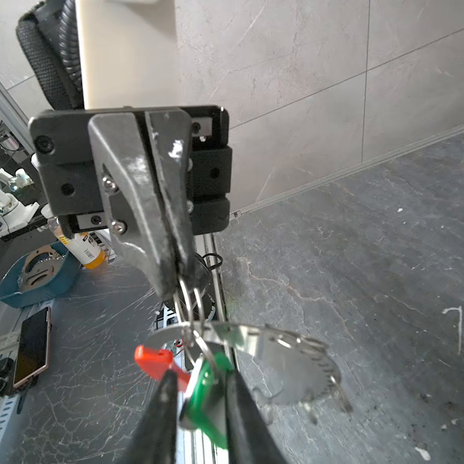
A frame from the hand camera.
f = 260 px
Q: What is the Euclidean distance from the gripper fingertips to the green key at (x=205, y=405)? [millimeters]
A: 14 mm
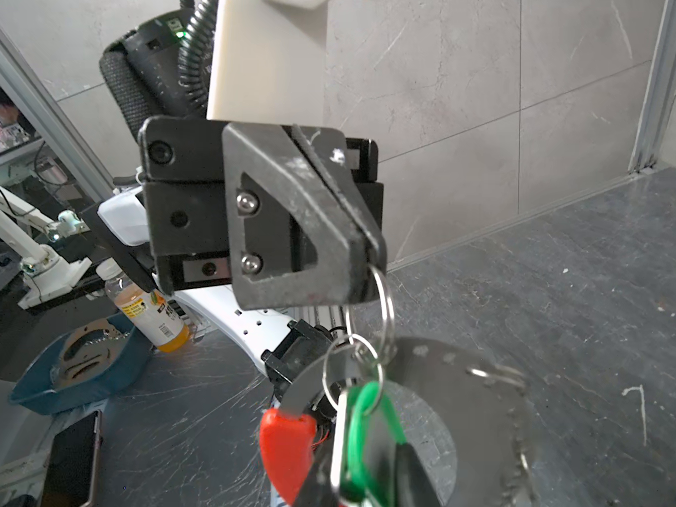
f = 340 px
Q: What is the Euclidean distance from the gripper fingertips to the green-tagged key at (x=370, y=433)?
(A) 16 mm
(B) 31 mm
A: A
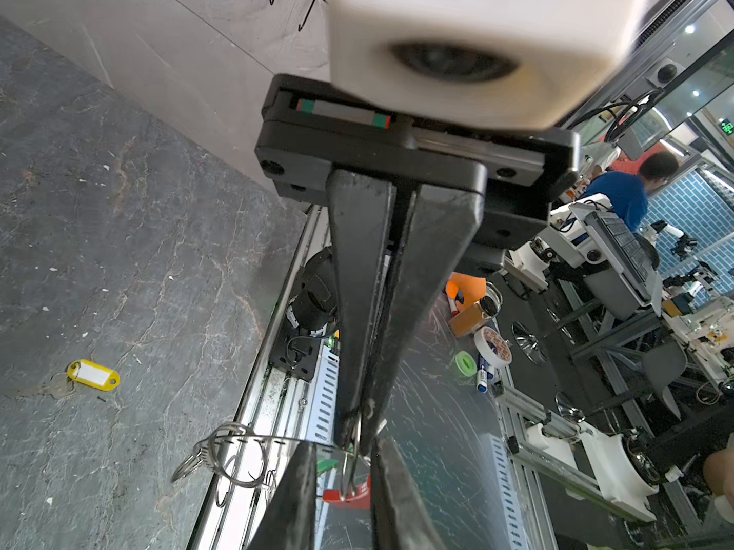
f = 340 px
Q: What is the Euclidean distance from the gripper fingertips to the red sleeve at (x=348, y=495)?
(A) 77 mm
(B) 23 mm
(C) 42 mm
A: B
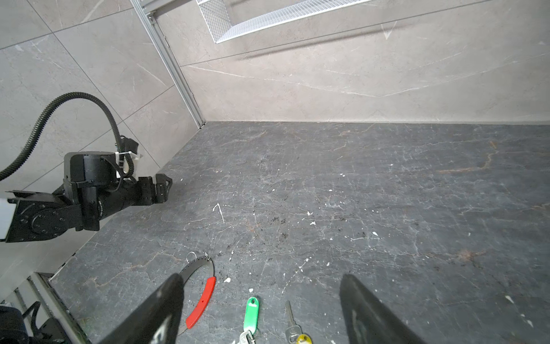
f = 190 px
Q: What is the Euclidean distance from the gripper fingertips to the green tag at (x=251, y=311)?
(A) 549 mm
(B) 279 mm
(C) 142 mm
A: B
